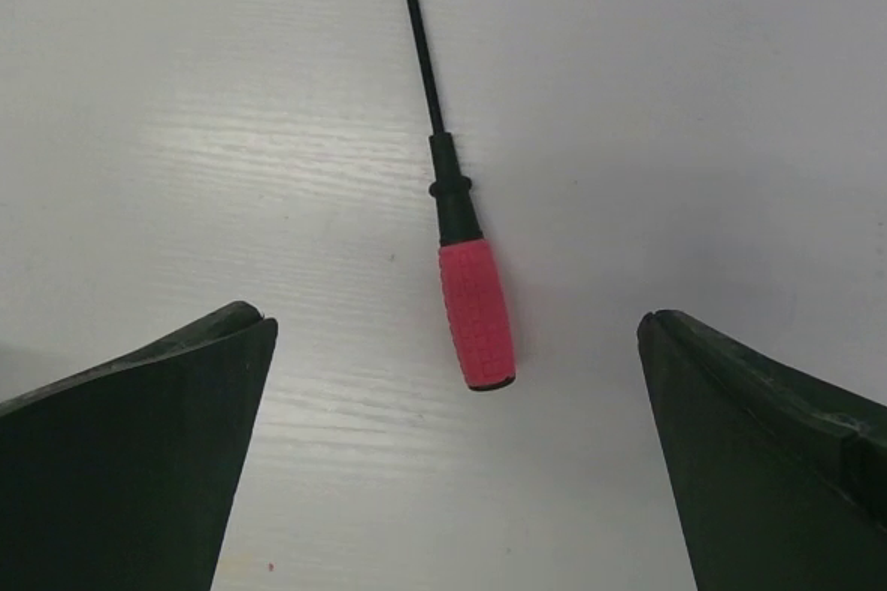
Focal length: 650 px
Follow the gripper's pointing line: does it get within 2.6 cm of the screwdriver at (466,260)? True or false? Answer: False.
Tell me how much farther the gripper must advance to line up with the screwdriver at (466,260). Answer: Around 6.2 cm to go.
